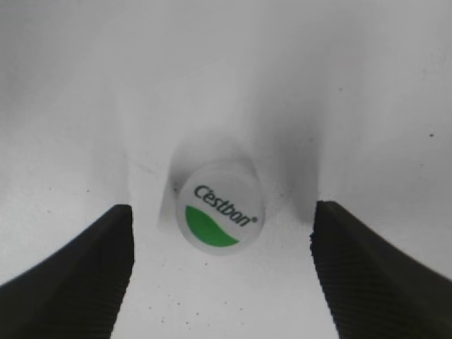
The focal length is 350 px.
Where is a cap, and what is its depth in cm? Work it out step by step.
Location: (220, 206)
Opposite edges: (177, 215), (262, 199)
Size in the image = sqrt((262 - 177)^2 + (215 - 199)^2) = 86 px
True size: about 2.9 cm
Depth = focal length * true size / size in the image = 350 * 2.9 / 86 = 11.8 cm
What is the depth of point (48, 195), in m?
0.14
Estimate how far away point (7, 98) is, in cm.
13.2
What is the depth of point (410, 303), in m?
0.07
